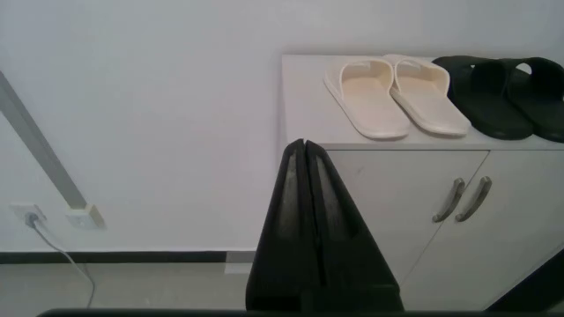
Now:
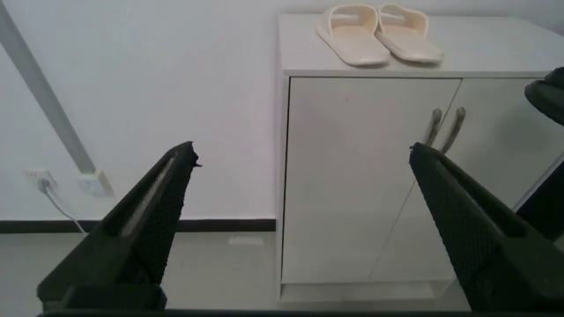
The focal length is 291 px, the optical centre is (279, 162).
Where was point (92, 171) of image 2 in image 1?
[83, 206]
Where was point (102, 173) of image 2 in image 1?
[94, 208]
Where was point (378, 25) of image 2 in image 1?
[394, 82]
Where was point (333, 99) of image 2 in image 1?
[346, 172]
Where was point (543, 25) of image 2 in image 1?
out of view
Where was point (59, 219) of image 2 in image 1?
[47, 251]
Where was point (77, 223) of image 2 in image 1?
[67, 254]
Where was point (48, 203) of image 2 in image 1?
[36, 236]
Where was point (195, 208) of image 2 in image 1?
[192, 240]
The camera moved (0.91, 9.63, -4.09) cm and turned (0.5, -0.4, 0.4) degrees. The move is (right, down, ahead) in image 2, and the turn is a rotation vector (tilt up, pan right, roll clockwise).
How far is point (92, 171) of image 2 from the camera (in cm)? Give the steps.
Same point in image 1: (83, 206)
Lens distortion: small
Without the rotation = (83, 206) rotated by (-0.5, 0.4, -0.4) degrees = (86, 210)
Shift in y = 210 - 171 = 39 px
Pixels from centre = 210 - 162 = 48 px
Depth = (focal length * move down - pixels from centre * move ahead) / shift = (291 * 9.63 - 48 * (-4.09)) / 39 = (2802.33 - (-196.32)) / 39 = 2998.65 / 39 = 76.9 cm
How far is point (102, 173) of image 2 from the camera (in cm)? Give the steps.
Same point in image 1: (94, 208)
Lens distortion: small
Without the rotation = (94, 208) rotated by (-0.5, 0.4, -0.4) degrees = (97, 212)
Shift in y = 212 - 173 = 39 px
Pixels from centre = 212 - 162 = 50 px
Depth = (focal length * move down - pixels from centre * move ahead) / shift = (291 * 9.63 - 50 * (-4.09)) / 39 = (2802.33 - (-204.5)) / 39 = 3006.83 / 39 = 77.1 cm
